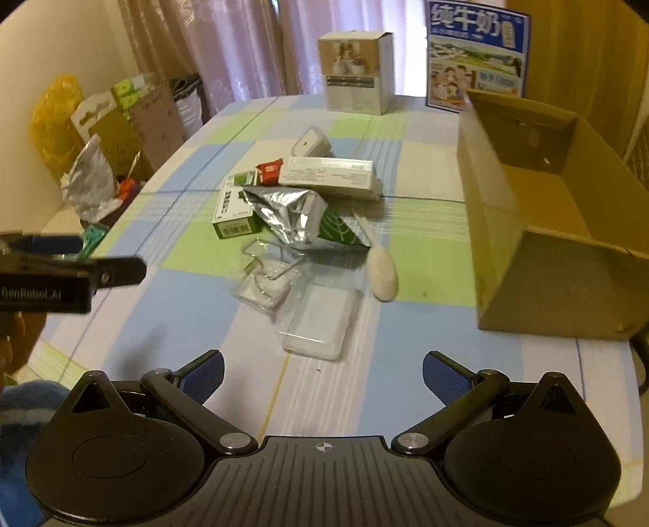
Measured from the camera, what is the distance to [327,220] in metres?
0.321

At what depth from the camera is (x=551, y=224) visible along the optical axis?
330mm

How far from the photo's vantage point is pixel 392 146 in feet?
1.589

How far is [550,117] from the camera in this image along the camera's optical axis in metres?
0.322

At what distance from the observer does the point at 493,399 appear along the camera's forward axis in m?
0.071

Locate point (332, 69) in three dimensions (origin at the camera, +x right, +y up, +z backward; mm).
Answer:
(20, 440, -524)

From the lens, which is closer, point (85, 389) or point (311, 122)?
point (85, 389)

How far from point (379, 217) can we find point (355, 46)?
389 millimetres

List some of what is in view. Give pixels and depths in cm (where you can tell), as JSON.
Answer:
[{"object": "silver foil pouch", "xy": [284, 215], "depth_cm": 35.3}, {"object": "red sachet", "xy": [269, 170], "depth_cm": 43.9}, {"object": "white plastic spoon", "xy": [379, 268], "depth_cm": 30.2}, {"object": "open cardboard box", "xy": [556, 227]}]

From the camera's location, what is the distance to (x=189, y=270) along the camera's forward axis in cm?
35.7

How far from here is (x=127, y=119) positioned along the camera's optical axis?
2.937 ft

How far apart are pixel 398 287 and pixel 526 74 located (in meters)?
0.530

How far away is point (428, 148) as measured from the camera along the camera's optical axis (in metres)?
0.470

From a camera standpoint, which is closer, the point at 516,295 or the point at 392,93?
the point at 516,295

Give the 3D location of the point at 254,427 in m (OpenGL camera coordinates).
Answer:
(-0.058, -0.124, -0.230)

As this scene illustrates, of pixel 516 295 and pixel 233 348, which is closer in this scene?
pixel 516 295

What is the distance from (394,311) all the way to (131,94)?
1.536 metres

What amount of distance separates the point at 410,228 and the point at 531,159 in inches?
11.20
